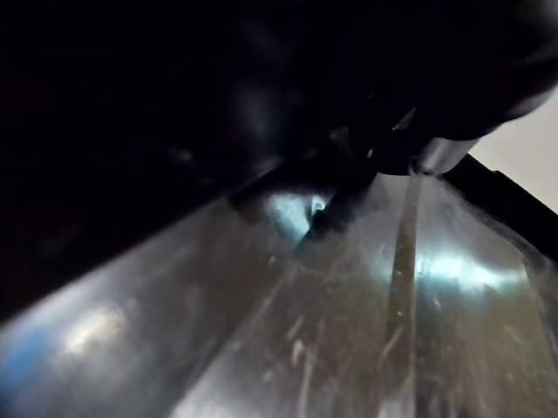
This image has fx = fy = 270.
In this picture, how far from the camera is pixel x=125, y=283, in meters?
About 0.064 m.
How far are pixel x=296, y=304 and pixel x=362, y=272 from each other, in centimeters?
Roughly 2.7 cm in a straight line.
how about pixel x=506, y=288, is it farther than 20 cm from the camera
nope
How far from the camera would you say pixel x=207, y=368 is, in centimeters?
Around 7.5 cm.
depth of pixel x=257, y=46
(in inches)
Roughly 3.0 in.
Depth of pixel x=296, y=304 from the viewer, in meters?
I'd say 0.072 m.
